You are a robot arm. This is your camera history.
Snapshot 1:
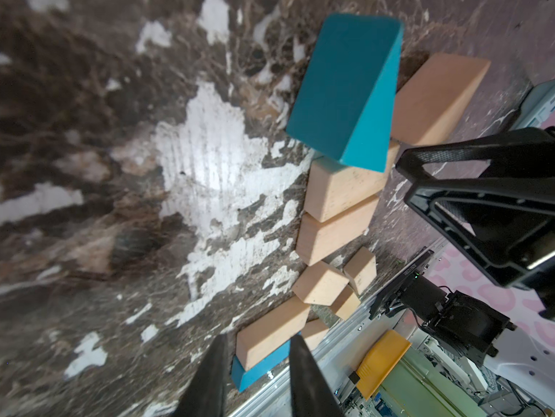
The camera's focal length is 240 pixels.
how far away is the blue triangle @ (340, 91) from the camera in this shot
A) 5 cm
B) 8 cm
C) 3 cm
B
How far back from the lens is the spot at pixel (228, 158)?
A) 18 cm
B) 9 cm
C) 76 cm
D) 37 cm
B
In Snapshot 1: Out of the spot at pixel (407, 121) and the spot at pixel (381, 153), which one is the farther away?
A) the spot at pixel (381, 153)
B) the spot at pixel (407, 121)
B
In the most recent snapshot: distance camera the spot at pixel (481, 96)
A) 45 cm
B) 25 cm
B
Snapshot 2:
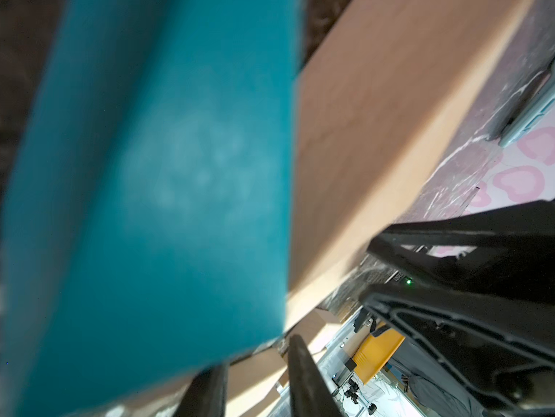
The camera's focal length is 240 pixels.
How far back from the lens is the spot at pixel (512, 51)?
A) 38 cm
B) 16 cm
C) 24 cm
B
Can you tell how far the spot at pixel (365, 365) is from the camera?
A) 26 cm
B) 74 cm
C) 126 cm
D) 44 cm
B
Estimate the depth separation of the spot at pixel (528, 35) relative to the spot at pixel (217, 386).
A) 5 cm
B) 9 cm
B
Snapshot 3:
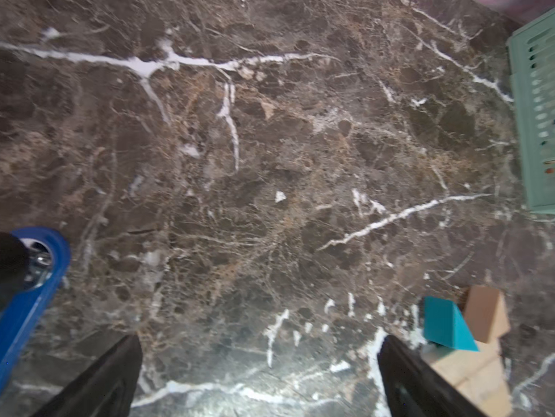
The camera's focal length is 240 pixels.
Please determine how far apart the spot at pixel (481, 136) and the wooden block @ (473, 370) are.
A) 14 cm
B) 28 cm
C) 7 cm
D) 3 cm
B
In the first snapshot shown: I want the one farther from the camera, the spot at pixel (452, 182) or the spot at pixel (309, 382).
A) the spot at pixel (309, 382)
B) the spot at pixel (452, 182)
B
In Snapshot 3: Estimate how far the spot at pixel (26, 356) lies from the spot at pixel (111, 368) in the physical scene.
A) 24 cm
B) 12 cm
B
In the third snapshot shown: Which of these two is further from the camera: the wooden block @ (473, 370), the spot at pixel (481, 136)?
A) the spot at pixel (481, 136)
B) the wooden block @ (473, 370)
A
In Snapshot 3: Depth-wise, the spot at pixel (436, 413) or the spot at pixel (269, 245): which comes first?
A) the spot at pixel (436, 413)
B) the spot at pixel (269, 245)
A
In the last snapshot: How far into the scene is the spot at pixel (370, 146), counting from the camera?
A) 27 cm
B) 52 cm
A
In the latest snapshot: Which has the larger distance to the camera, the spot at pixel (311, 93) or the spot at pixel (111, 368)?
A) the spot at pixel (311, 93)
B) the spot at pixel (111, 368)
A
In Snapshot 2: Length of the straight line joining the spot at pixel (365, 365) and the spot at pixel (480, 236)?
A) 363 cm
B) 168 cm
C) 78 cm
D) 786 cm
C
